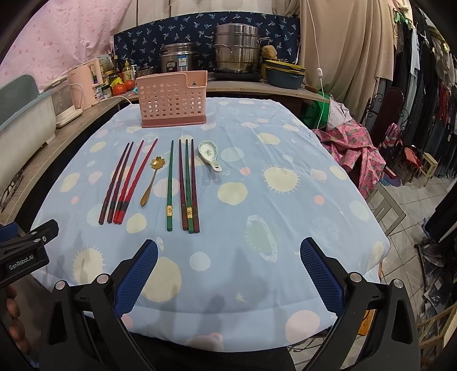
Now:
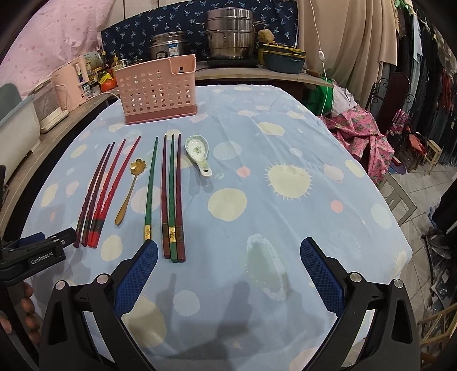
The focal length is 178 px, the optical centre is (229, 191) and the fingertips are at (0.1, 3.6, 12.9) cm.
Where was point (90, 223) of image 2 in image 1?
[116, 205]
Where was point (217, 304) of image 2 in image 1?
[224, 262]
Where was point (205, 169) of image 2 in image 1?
[216, 166]
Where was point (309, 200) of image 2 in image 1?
[296, 193]
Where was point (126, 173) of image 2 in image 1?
[147, 167]
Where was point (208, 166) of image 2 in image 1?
[218, 164]
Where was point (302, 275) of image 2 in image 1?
[289, 246]
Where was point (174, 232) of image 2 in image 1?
[191, 211]
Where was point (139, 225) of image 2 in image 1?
[162, 205]
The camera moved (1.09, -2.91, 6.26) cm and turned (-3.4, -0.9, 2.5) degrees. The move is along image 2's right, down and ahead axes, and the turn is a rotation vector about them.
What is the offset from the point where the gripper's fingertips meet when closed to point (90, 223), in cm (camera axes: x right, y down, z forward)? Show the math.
Same point in image 1: (116, 205)
Lens distortion: too large to triangulate
Depth ≈ 18.7 cm
Right of the camera ≈ -19.3 cm
Down from the camera ≈ 4.4 cm
From the fingertips = (right, down, depth) - fingertips = (-19.3, 4.4, 18.7) - (0.1, 3.6, 12.9) = (-19.4, 0.8, 5.8) cm
If I closed now, would that point be between the fingertips? no
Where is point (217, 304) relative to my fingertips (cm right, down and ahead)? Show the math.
Same point in image 1: (224, 262)
Lens distortion: too large to triangulate
Depth ≈ 13.5 cm
Right of the camera ≈ -1.1 cm
Down from the camera ≈ 10.0 cm
From the fingertips = (right, down, depth) - fingertips = (-1.1, 10.0, 13.5) - (0.1, 3.6, 12.9) = (-1.2, 6.4, 0.6) cm
If I closed now, would that point be between the fingertips? no
